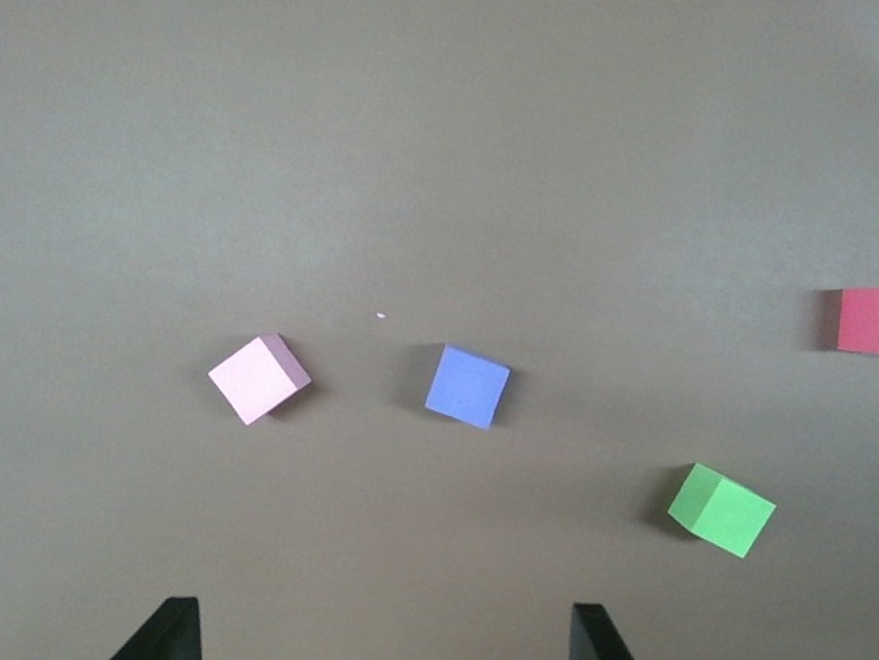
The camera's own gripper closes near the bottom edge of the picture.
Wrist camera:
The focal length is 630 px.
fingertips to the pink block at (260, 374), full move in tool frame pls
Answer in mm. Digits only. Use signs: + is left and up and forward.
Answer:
[139, 47, 409]
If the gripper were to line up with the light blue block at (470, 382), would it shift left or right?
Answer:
right
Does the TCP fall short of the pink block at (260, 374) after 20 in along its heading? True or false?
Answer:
false
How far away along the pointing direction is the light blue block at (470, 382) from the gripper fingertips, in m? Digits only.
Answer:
0.41
